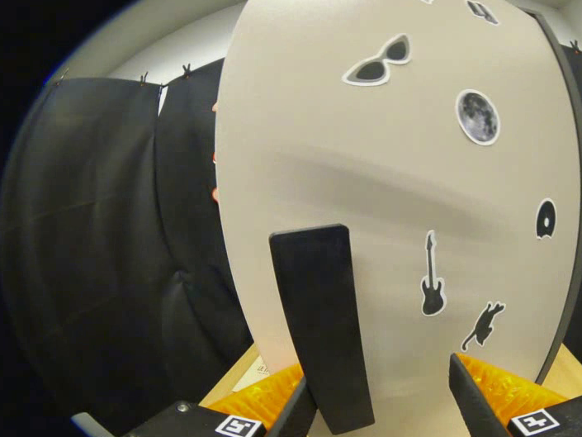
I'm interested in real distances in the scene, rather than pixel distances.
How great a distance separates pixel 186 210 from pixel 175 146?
0.30m

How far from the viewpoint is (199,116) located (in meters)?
0.94

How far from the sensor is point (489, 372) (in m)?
0.08

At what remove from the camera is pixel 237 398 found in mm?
96

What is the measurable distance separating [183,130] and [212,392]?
1.02m

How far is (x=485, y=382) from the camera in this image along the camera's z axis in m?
0.08

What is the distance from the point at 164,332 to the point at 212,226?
487mm

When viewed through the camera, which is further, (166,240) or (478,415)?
(166,240)

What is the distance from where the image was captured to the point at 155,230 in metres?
0.95

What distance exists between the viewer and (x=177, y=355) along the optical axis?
85.7 cm

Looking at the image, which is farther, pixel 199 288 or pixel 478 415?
pixel 199 288

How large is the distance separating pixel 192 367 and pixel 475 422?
1104 mm

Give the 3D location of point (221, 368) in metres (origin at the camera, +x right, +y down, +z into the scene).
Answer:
(-0.349, 0.679, 0.955)

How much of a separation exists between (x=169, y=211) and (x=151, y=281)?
0.30 m

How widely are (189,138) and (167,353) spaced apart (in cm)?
90.0

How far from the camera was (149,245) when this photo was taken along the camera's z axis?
0.92m

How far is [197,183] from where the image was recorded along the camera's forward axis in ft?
3.04

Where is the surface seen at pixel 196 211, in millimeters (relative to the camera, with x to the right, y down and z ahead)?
(-342, -34, 932)

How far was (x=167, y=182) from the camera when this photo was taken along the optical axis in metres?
0.98

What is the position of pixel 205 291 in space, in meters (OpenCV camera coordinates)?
(-0.333, 0.289, 0.947)
